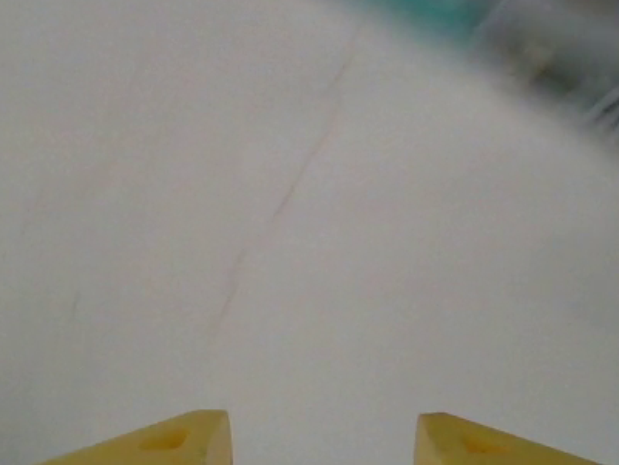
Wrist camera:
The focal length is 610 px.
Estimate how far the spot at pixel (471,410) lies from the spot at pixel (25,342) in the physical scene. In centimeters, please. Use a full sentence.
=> The direct distance between the spot at pixel (25,342) and the spot at pixel (471,410) works out to 28.5 cm.
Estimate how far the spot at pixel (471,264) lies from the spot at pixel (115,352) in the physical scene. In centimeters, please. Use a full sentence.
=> The direct distance between the spot at pixel (115,352) and the spot at pixel (471,264) works out to 21.4 cm.
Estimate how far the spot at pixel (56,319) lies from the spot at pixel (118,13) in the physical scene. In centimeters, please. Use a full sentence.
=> The direct distance between the spot at pixel (118,13) and the spot at pixel (56,319) works out to 18.6 cm.
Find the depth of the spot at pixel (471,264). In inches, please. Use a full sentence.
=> The distance from the camera to the spot at pixel (471,264) is 9.8 in.
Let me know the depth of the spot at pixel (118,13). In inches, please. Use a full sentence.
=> The spot at pixel (118,13) has a depth from the camera of 13.1 in.
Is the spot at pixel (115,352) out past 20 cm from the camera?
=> yep
